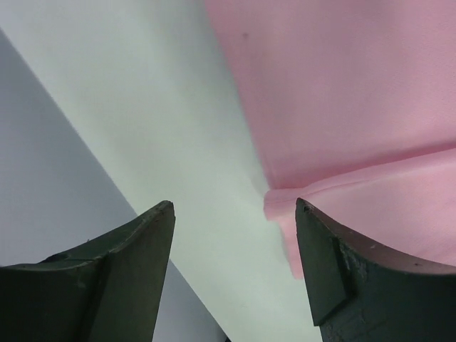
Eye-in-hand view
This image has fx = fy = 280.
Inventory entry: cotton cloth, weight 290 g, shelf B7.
Question: How far in the gripper's pointing direction does the pink t-shirt at (342,100) lie beyond the fingertips? Use cm. Round it.
Answer: 6

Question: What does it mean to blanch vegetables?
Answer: Boil briefly, then chill in ice water.

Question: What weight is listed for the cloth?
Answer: The listed weight is 290 g.

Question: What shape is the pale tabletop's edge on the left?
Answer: The edge is a straight line running diagonally.

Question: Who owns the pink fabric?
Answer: The photo can't tell me who owns it.

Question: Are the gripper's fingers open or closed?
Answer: The gripper's fingers are open, with a gap between them.

